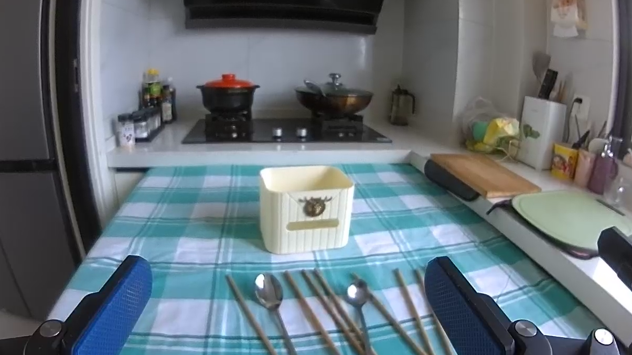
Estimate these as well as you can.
the wooden cutting board seen at (480, 172)–the stove seen at (238, 128) distance - 86.3 cm
the cream utensil box seen at (306, 203) span across - 16.5 cm
nearer item, the stove seen at (238, 128) vs the wooden cutting board seen at (480, 172) - the wooden cutting board
closest between the cream utensil box seen at (306, 203) and the smaller steel spoon seen at (358, 296) - the smaller steel spoon
